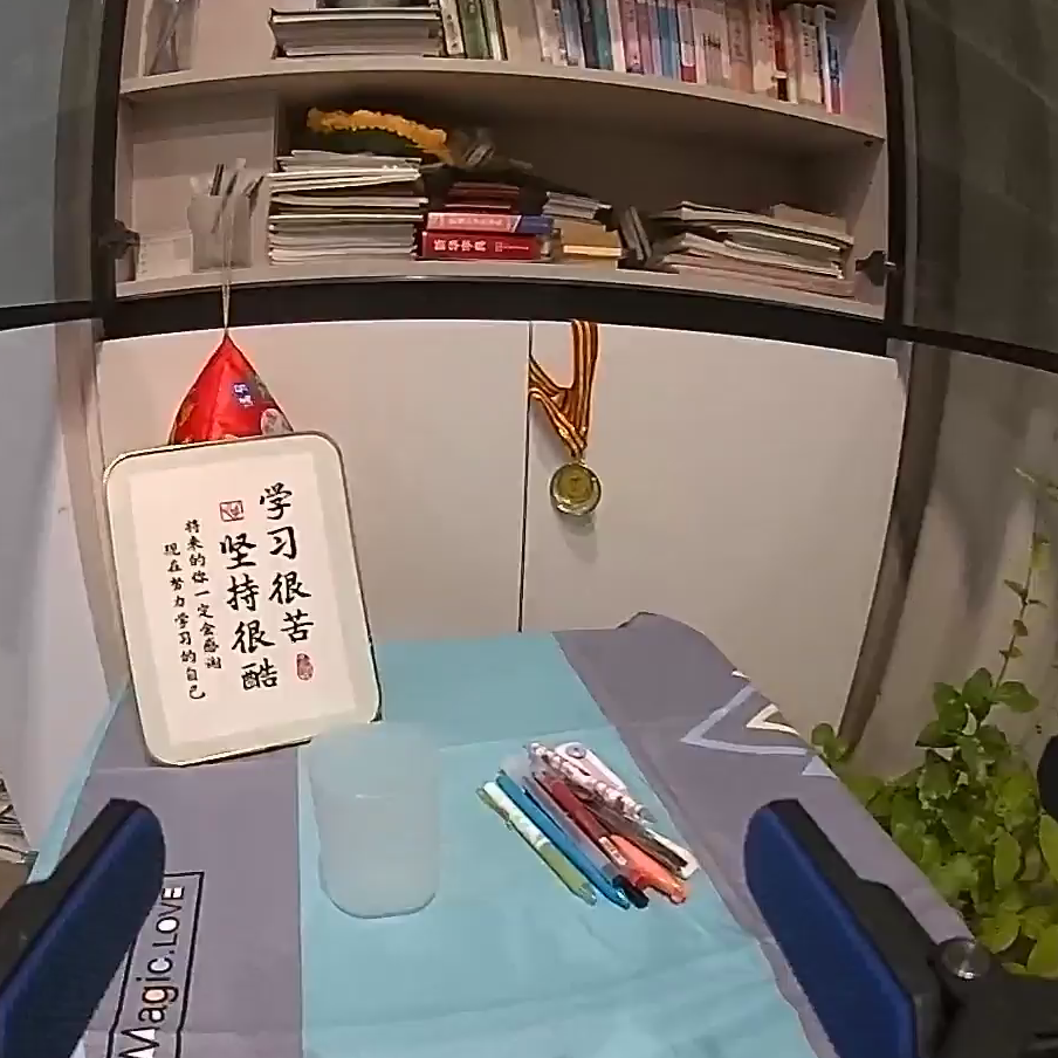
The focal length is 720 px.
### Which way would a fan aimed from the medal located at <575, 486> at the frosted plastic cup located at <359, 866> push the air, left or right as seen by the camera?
left

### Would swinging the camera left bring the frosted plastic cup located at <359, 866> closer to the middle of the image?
yes

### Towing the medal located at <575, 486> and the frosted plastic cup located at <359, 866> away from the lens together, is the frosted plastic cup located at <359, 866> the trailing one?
yes

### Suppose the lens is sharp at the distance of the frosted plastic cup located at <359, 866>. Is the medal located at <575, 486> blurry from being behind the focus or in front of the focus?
behind the focus

